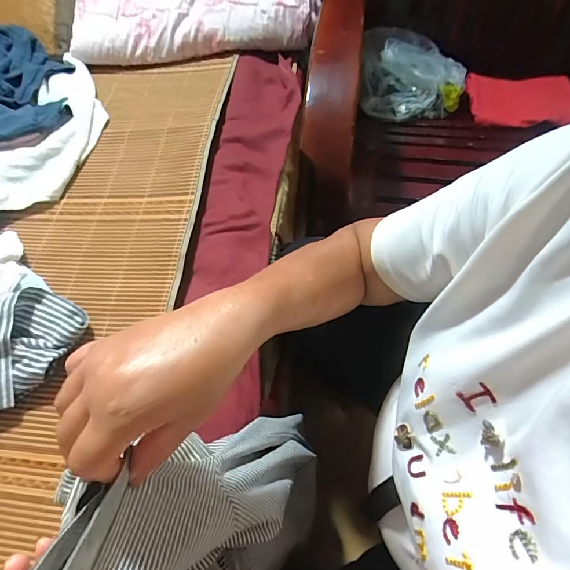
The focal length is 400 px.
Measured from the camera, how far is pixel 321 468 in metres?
0.679

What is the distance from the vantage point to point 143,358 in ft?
0.786

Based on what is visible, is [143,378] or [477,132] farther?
[477,132]

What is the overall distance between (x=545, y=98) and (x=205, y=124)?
2.367 feet

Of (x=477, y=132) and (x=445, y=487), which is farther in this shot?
(x=477, y=132)

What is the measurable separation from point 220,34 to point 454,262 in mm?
615

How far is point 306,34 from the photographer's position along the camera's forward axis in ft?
2.302

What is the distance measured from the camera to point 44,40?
782mm

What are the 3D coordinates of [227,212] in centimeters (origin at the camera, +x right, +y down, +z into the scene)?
(-8.3, -10.4, 57.4)

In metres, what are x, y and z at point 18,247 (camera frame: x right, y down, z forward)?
(-0.368, -0.052, 0.552)

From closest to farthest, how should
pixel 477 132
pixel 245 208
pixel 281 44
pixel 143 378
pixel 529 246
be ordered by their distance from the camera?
pixel 143 378 → pixel 529 246 → pixel 245 208 → pixel 281 44 → pixel 477 132

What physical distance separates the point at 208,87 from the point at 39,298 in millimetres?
429

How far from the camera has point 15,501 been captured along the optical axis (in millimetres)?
415

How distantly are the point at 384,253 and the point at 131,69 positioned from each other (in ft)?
2.157

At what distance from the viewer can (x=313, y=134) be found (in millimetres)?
529

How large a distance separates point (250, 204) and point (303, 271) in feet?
0.846

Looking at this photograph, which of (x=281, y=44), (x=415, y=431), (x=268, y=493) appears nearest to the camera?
(x=415, y=431)

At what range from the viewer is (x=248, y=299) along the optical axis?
28.1 centimetres

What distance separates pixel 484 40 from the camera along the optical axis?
927 millimetres

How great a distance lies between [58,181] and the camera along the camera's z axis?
61.3 cm

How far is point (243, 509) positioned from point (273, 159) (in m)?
0.476

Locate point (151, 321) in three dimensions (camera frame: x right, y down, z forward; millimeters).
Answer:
(-90, 24, 268)

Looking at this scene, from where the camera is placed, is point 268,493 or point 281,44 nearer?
point 268,493
